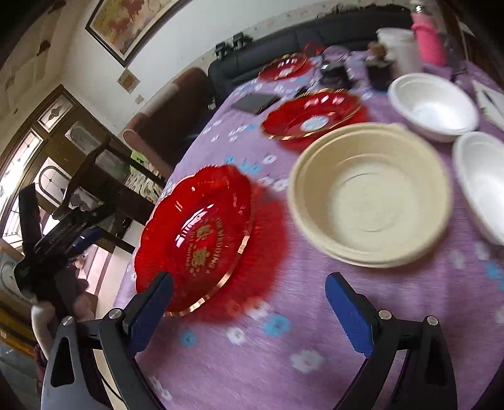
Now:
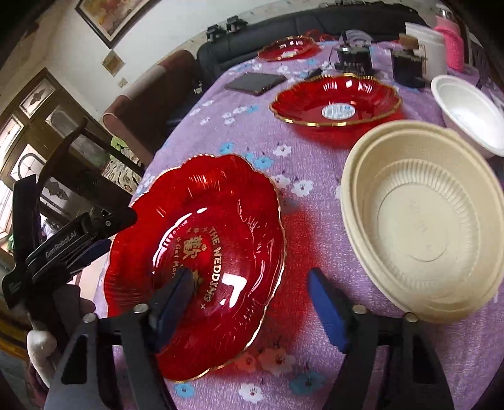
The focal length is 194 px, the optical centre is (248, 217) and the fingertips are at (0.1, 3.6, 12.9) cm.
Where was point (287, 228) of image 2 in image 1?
[265, 213]
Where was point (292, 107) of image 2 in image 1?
[279, 123]
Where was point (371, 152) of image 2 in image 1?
[318, 154]
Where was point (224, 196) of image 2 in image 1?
[226, 194]
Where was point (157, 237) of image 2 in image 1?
[177, 227]
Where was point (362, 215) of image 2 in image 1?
[308, 202]
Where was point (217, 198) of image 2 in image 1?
[221, 196]
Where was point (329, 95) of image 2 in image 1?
[309, 110]
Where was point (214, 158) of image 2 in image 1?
[217, 167]
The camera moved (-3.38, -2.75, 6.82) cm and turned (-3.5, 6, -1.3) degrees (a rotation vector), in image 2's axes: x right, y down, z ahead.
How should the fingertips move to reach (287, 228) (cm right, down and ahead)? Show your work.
Match in image 1: (265, 213)
Lens distortion: small
Without the rotation = (265, 213) rotated by (3.5, -6, 1.3) degrees = (245, 201)
Parallax in x = 245 - 287 = -42 px
Pixels from centre = 245 - 248 = -3 px
Depth = (focal length × move right - pixels from centre × move ahead) / parallax = (194 × (-3.38) - (-3) × 6.82) / (-42) = (-655.72 - (-20.46)) / (-42) = -635.26 / (-42) = 15.1 cm
Right of the camera = (x - centre x) × depth / focal length = (287 - 248) × 15.1 / 194 = 3.0 cm
Down from the camera = (y - centre y) × depth / focal length = (228 - 217) × 15.1 / 194 = 0.9 cm
Offset = (right, down, depth) - fingertips = (3.0, 0.9, 15.1) - (0.1, 3.6, 12.9) = (2.9, -2.7, 2.2) cm
Between the fingers? no
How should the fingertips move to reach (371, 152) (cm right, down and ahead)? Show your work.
Match in image 1: (318, 154)
Lens distortion: too large to triangulate
Depth ≈ 11.5 cm
Right of the camera ≈ 8.9 cm
Down from the camera ≈ -4.8 cm
Offset = (right, down, depth) - fingertips = (8.9, -4.8, 11.5) - (0.1, 3.6, 12.9) = (8.8, -8.4, -1.4) cm
Between the fingers? no
